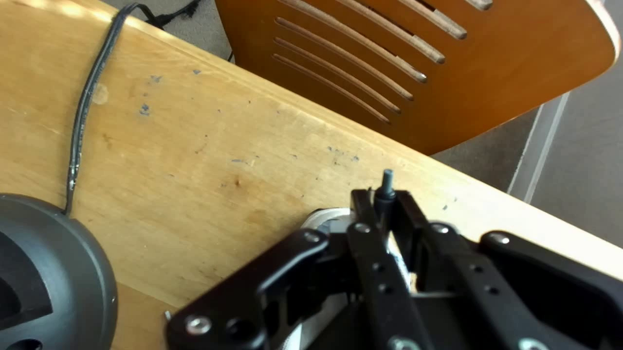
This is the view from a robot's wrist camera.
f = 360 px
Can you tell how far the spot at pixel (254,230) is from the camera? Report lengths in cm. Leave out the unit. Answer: 28.1
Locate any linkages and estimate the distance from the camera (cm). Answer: (249,286), 9.6 cm
